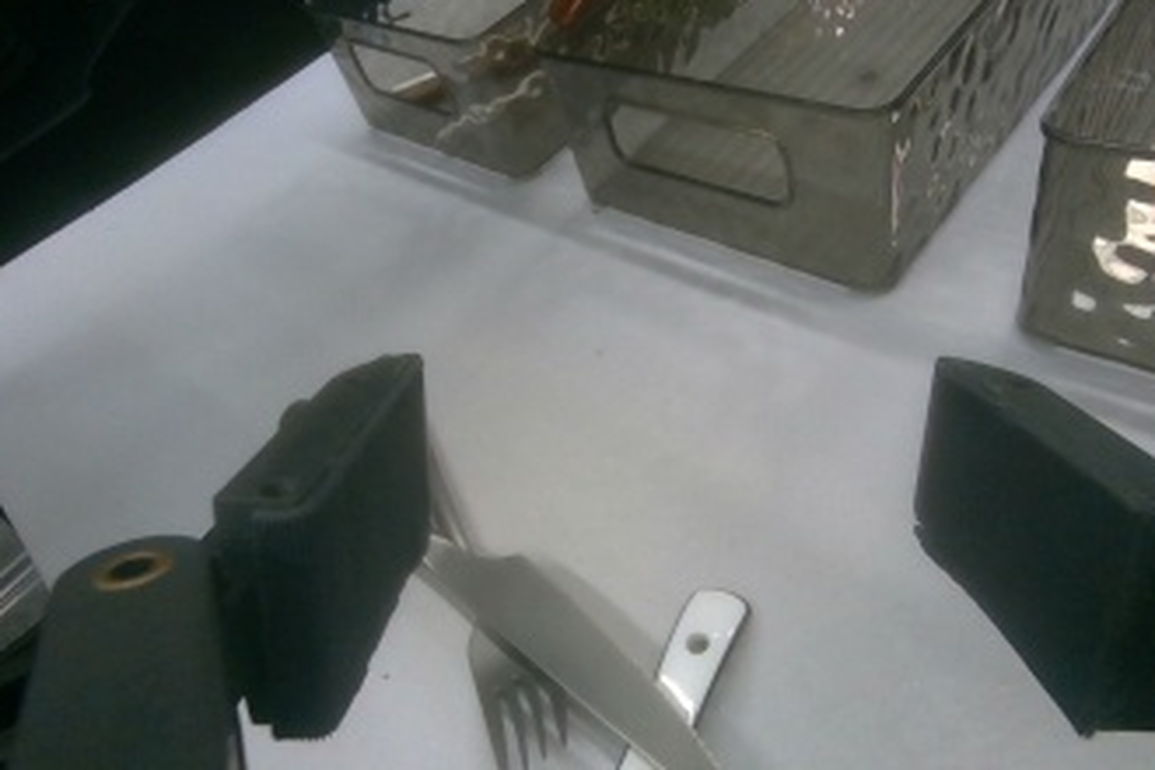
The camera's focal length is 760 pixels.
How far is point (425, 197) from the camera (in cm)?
39.9
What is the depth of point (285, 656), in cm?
6.9
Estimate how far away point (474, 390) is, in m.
0.296
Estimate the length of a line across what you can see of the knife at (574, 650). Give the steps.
Real span ≈ 1.8 cm
Opposite edges: (551, 678), (597, 626)
Span in the image = sqrt((597 - 551)^2 + (678 - 626)^2) = 69 px
